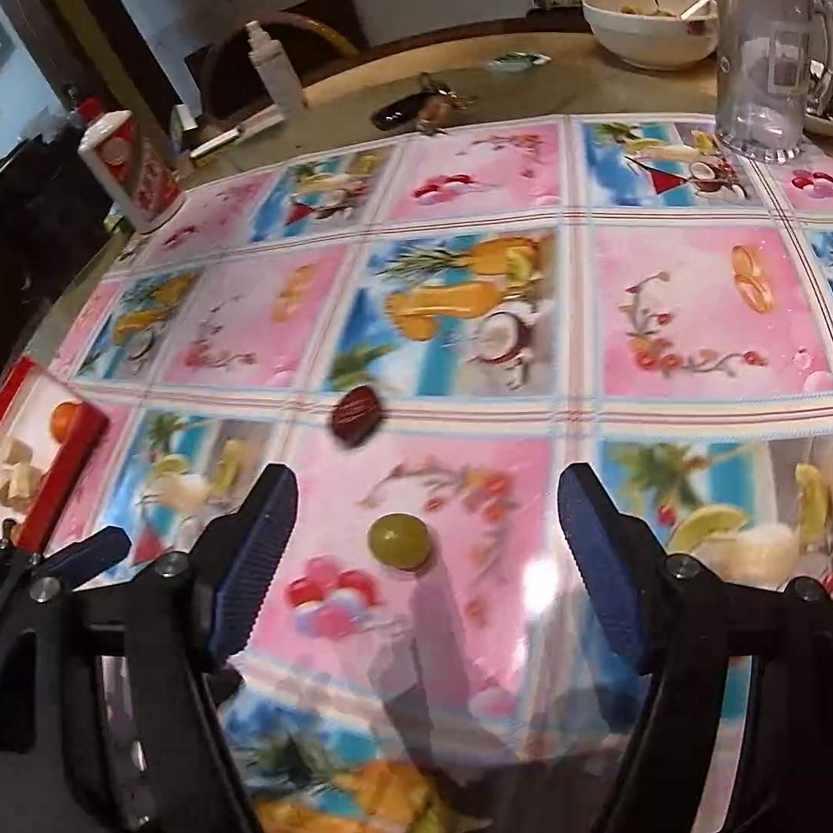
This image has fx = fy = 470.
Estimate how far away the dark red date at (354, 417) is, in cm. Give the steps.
Physical size ≈ 2.9 cm
Edge pixels: (336, 436), (377, 396)
Apparent size = √((377 - 336)² + (436 - 396)²) = 57 px
Distance from the camera = focal length × physical size / apparent size = 470 × 2.9 / 57 = 23.9 cm
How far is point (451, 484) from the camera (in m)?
0.21
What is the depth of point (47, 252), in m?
0.51
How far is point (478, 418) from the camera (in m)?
0.22
